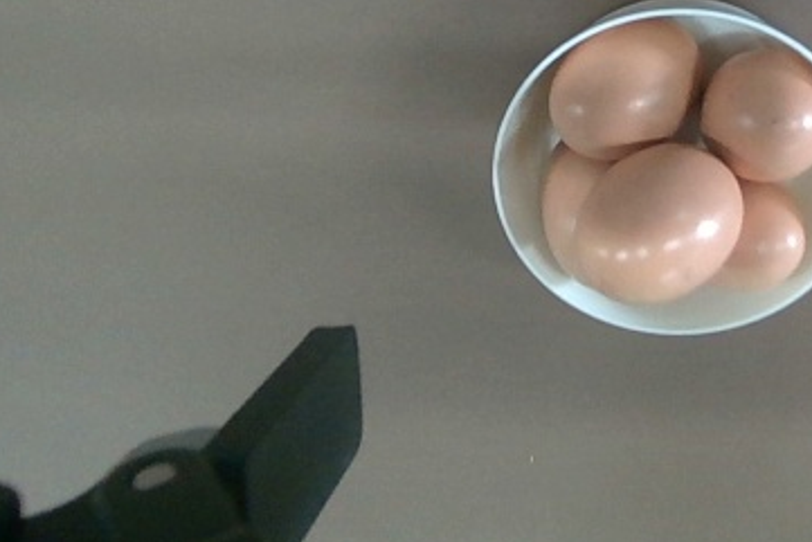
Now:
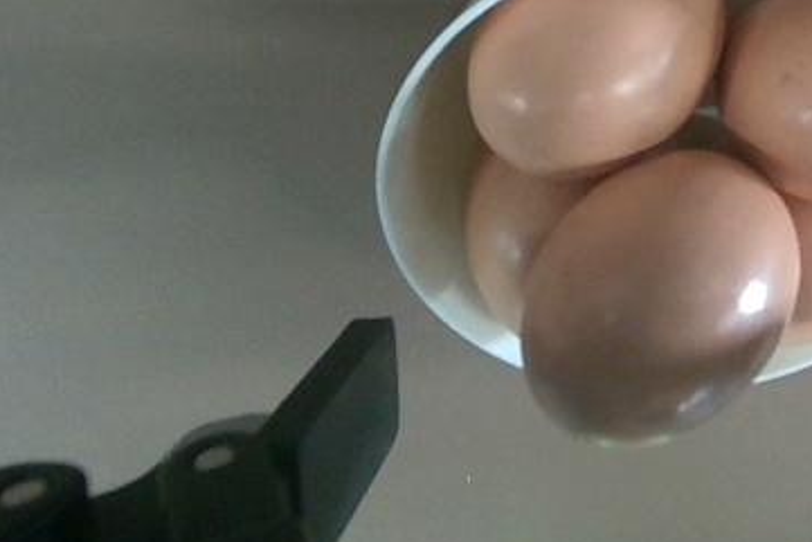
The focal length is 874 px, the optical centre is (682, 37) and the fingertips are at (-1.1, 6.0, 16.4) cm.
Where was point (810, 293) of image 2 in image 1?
[755, 247]
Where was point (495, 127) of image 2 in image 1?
[564, 124]
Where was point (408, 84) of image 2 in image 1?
[514, 101]
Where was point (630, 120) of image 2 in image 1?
[640, 120]
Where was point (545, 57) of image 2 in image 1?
[593, 82]
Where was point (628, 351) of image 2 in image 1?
[634, 249]
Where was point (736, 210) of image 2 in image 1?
[700, 172]
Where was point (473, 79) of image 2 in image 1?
[552, 98]
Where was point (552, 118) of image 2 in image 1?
[596, 118]
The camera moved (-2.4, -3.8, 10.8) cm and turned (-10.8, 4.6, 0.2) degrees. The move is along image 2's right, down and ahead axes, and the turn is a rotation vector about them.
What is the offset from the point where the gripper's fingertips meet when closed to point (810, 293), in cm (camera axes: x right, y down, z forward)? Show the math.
Same point in image 1: (755, 247)
Lens distortion: small
Corrected for the turn = (755, 247) rotated by (10.8, -4.6, -0.2) degrees = (684, 78)
Shift in y = 78 - 293 = -215 px
Pixels from centre = 78 - 37 = 41 px
Depth = (focal length * move down - pixels from centre * move ahead) / shift = (874 * (-3.8) - 41 * 10.8) / (-215) = (-3321.2 - 442.8) / (-215) = -3764 / (-215) = 17.5 cm
Right of the camera = (x - centre x) * depth / focal length = (810 - 682) * 17.5 / 874 = 2.6 cm
Down from the camera = (y - centre y) * depth / focal length = (293 - 37) * 17.5 / 874 = 5.1 cm
From the fingertips = (right, down, depth) - fingertips = (2.6, 5.1, 17.5) - (-1.1, 6.0, 16.4) = (3.7, -0.9, 1.1) cm
Is that point where the fingertips would close? maybe
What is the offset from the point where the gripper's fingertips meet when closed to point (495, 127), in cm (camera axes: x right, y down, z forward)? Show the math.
Same point in image 1: (564, 124)
Lens distortion: small
Corrected for the turn = (564, 124) rotated by (10.8, -4.6, -0.2) degrees = (492, -41)
Shift in y = -41 - 127 = -168 px
Pixels from centre = -41 - 37 = -78 px
Depth = (focal length * move down - pixels from centre * move ahead) / shift = (874 * (-3.8) - (-78) * 10.8) / (-168) = (-3321.2 - (-842.4)) / (-168) = -2478.8 / (-168) = 14.8 cm
Right of the camera = (x - centre x) * depth / focal length = (495 - 682) * 14.8 / 874 = -3.2 cm
Down from the camera = (y - centre y) * depth / focal length = (127 - 37) * 14.8 / 874 = 1.5 cm
From the fingertips = (right, down, depth) - fingertips = (-3.2, 1.5, 14.8) - (-1.1, 6.0, 16.4) = (-2.1, -4.5, -1.6) cm
Is that point where the fingertips would close? no
